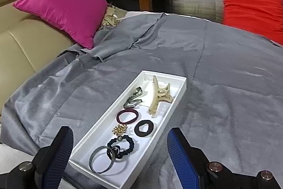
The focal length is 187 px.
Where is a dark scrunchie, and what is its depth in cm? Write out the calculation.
Position in the image: (143, 127)
Edge pixels: (136, 135), (151, 121)
Size in the image = √((151 - 136)² + (135 - 121)²) = 21 px
True size ≈ 4.7 cm
Distance from the camera = focal length × true size / size in the image = 187 × 4.7 / 21 = 41.9 cm
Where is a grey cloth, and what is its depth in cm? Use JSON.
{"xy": [236, 93], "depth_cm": 46.0}
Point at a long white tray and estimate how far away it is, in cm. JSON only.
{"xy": [171, 109], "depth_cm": 40.9}
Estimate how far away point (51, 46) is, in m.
0.747
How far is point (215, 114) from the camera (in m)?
0.414
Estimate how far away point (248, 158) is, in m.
0.293
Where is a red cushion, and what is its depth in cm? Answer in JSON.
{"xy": [253, 9], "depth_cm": 79.3}
